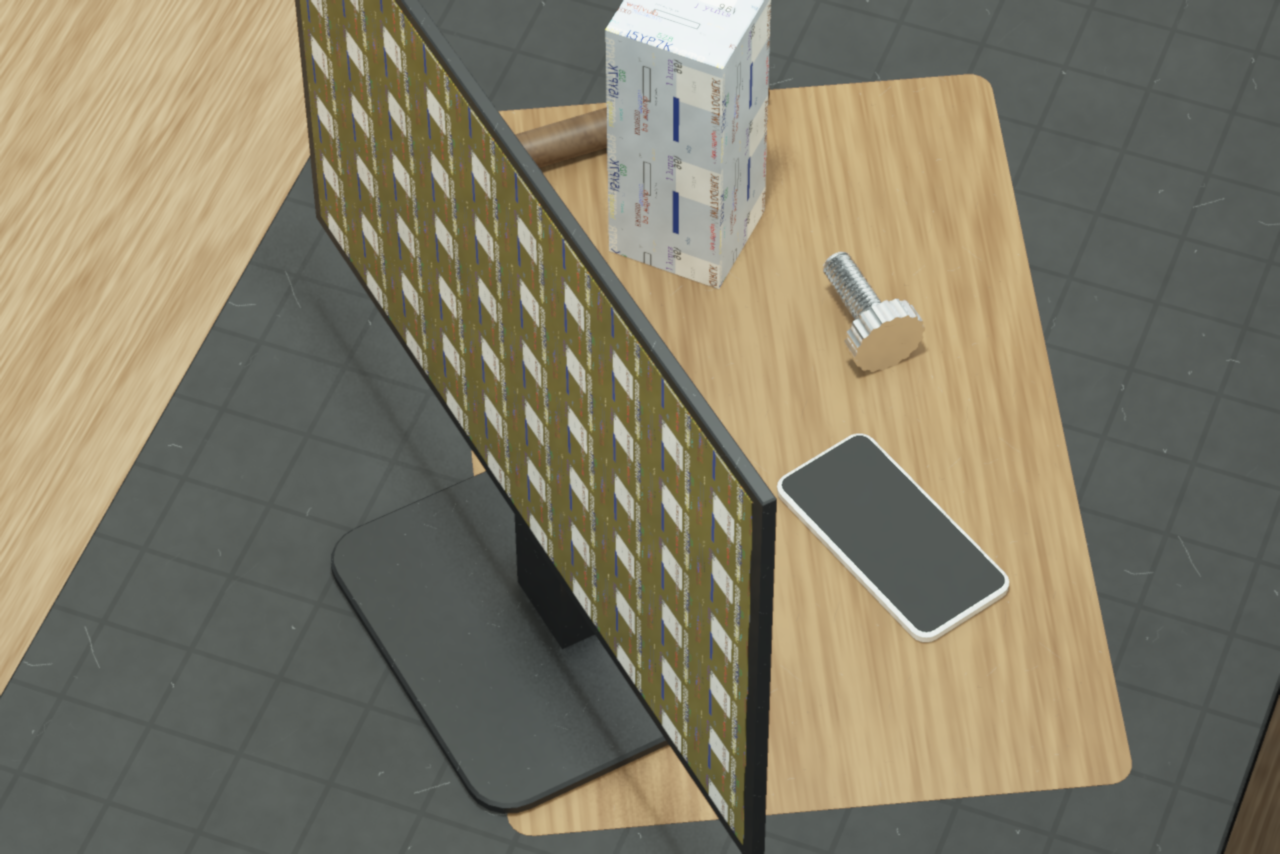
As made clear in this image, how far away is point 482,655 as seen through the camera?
244.0cm

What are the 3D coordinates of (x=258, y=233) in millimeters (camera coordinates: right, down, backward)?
(-319, -162, -3548)

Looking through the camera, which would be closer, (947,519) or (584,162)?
(947,519)

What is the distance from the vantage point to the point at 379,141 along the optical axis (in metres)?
2.328

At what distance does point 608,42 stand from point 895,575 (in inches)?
13.96

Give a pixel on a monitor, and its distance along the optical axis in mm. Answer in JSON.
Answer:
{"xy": [556, 441], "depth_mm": 2249}

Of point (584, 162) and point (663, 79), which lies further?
point (584, 162)

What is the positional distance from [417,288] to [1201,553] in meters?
0.494

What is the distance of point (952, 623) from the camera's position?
8.059ft

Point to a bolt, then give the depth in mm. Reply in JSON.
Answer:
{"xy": [875, 319], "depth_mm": 2547}

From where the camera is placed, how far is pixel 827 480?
8.263 feet

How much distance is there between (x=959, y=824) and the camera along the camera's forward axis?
7.810 ft

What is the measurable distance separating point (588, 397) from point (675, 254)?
1.501 feet

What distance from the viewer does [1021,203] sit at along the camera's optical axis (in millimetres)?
2663

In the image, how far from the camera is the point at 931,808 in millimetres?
2387

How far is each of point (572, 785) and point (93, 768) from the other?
273 mm

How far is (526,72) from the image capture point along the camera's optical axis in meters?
2.733

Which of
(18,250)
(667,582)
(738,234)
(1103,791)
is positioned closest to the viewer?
(667,582)

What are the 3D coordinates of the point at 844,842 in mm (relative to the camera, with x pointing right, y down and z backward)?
(114, 233, -2374)
